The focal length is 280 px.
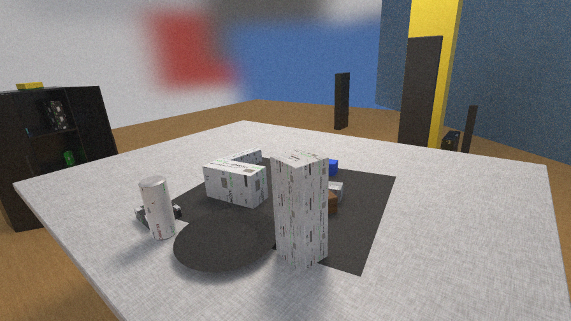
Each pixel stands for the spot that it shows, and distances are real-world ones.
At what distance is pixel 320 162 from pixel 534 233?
0.488 m

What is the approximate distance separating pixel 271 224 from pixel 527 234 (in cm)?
52.4

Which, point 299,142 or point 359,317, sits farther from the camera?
point 299,142

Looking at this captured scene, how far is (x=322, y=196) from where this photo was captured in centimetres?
47.2

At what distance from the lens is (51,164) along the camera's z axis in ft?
6.720

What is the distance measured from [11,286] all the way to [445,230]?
6.197ft

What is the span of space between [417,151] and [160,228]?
902mm

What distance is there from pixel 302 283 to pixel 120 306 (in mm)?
294

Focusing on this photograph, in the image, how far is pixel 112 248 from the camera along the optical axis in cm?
58.2

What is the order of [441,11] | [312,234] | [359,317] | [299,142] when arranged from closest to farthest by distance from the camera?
[359,317]
[312,234]
[299,142]
[441,11]

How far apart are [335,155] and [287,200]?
61.5cm

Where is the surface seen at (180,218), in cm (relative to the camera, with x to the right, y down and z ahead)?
(-25.8, 14.1, 67.9)

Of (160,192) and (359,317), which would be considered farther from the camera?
(160,192)

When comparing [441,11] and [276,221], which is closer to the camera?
[276,221]

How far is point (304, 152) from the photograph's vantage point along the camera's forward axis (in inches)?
19.03

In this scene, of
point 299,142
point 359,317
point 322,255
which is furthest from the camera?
point 299,142

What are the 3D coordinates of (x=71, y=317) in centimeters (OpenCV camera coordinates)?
(-90.1, 66.0, 116.6)

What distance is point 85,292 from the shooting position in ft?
4.229

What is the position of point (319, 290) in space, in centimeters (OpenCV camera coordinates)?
(5.6, 21.2, 45.4)

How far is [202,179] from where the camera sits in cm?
89.5

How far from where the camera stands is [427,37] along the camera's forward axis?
154.2 centimetres

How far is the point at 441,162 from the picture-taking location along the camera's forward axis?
93.9 cm

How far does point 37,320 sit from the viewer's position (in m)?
1.161
